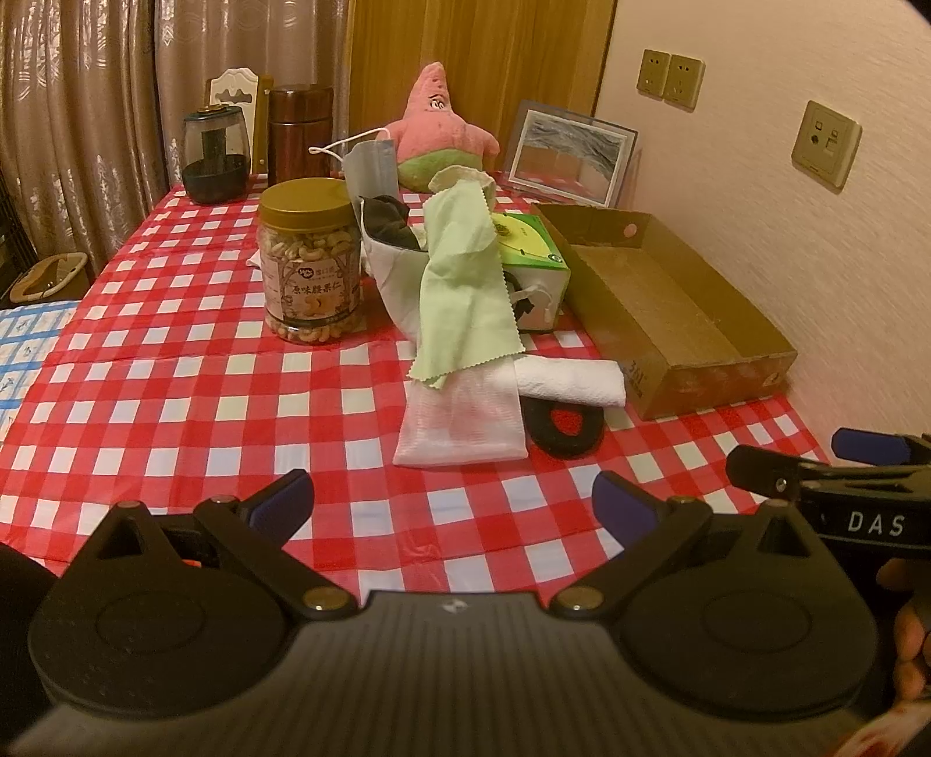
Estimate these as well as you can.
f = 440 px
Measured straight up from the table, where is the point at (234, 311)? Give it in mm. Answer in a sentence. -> Its height is 0 mm.
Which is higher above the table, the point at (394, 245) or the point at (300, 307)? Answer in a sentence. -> It's the point at (394, 245).
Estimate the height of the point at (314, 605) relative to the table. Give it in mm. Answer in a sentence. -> It's 206 mm up.
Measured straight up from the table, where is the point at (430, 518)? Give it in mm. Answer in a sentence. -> It's 0 mm up.
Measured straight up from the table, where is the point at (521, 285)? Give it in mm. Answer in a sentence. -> It's 60 mm up.
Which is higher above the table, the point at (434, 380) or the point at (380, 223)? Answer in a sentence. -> It's the point at (380, 223).
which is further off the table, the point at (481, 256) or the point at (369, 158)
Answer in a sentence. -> It's the point at (369, 158).
